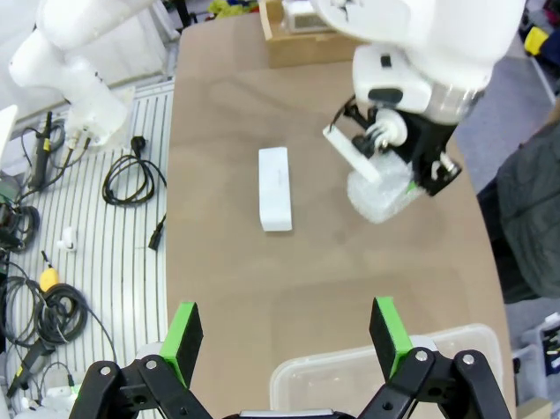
From the camera, how far is the spot at pixel x=167, y=231? Use cm. A rough figure will do. Format: JSON
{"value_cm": 57}
Given the spot at pixel x=86, y=316 and the spot at pixel x=424, y=69, return the one closer to the camera. Format: JSON
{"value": "spot at pixel x=424, y=69"}
how far away is the spot at pixel x=516, y=168 from the camera in this shot
Use cm. A rough figure will do. Format: JSON
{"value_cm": 59}
Find the distance between the spot at pixel x=456, y=160 and the camera. Use cm. A rough figure will do. Format: JSON
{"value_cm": 58}
Which one is more in the foreground, the spot at pixel x=461, y=367 or the spot at pixel x=423, y=92? Format: JSON
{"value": "spot at pixel x=461, y=367"}
